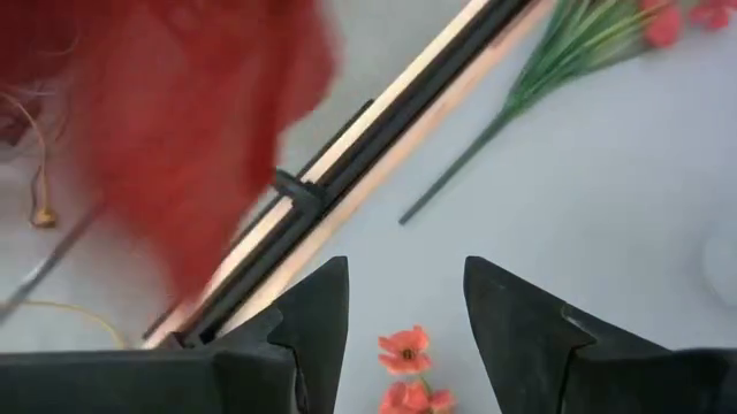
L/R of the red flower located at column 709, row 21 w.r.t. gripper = Right.
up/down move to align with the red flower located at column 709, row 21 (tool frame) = 9.3 cm up.
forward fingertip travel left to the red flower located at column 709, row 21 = 20.7 cm.
